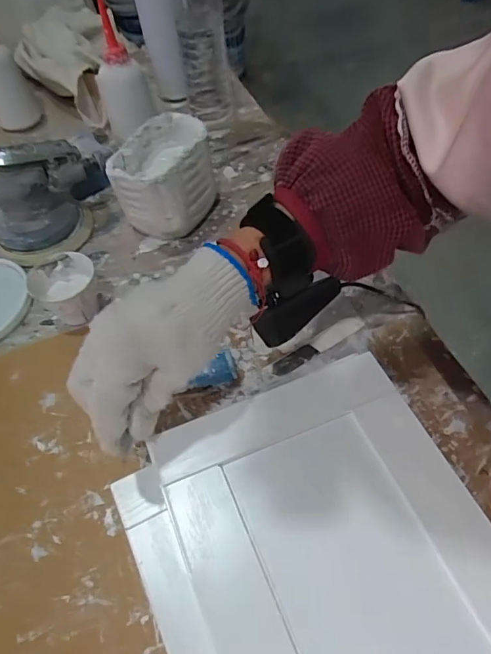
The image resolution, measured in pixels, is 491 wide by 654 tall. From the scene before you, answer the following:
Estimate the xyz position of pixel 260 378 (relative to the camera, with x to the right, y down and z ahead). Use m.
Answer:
(0.014, 0.048, 0.390)

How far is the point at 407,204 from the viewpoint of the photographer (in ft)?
0.951

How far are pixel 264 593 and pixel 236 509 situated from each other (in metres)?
0.052

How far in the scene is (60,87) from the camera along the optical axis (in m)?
0.704

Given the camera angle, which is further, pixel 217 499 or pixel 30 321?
pixel 30 321

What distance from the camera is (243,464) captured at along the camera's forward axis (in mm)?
291

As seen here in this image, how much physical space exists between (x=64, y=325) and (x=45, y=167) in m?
0.171

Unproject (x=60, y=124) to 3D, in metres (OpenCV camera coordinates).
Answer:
(-0.272, -0.292, 0.699)

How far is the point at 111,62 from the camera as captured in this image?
578 mm

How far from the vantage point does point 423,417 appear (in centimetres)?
35.5

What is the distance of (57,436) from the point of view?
0.368 meters

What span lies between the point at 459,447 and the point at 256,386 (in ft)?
0.561

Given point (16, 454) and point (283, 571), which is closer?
point (283, 571)

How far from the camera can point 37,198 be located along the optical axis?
50.6cm

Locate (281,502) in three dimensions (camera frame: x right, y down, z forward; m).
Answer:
(0.024, 0.116, 0.276)

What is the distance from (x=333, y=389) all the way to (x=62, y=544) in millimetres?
233

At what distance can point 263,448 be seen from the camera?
0.977 ft

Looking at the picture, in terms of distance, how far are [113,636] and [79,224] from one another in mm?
425

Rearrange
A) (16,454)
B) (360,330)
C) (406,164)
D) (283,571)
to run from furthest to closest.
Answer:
(360,330) → (16,454) → (406,164) → (283,571)

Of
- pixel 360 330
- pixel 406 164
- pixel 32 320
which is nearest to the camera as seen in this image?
pixel 406 164

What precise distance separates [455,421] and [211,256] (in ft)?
0.774

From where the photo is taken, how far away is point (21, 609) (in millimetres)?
286
